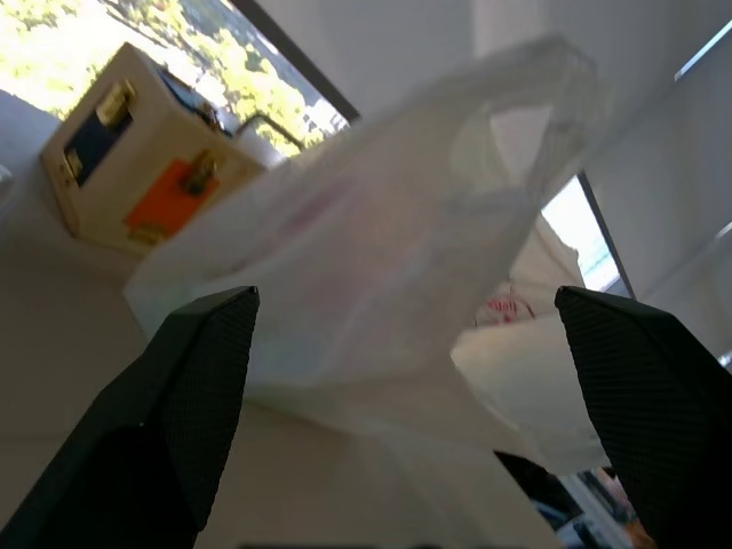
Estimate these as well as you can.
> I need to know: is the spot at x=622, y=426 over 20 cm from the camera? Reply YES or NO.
NO
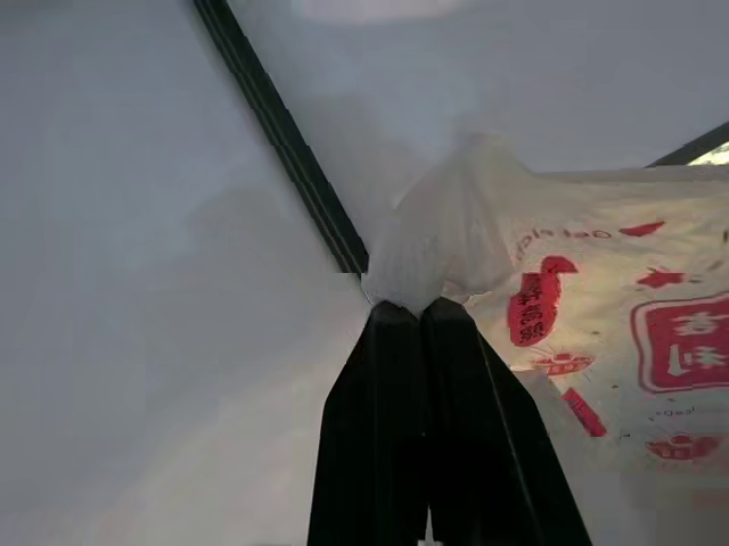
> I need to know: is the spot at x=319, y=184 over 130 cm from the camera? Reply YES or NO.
NO
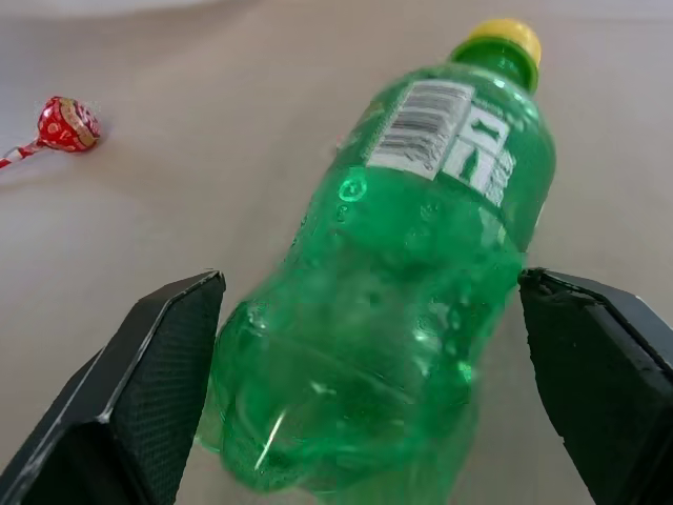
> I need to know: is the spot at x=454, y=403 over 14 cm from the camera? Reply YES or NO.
NO
